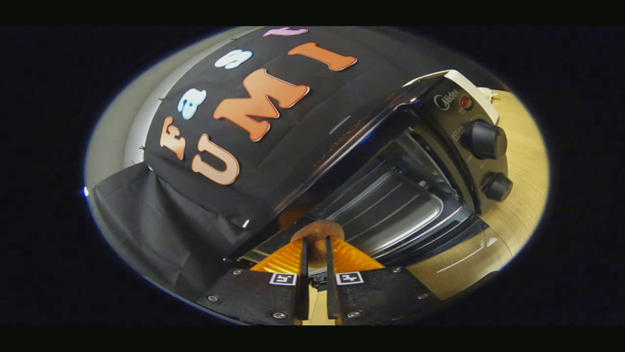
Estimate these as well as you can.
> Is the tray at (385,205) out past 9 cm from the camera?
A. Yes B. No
A.
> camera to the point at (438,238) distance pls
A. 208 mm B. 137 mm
B.
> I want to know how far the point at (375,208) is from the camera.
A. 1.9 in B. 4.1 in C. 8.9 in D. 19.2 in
C.
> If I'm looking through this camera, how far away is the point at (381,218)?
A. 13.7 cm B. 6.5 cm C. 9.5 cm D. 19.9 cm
D.
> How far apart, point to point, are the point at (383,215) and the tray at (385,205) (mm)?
19 mm
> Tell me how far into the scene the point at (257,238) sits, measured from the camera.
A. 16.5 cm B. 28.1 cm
A.
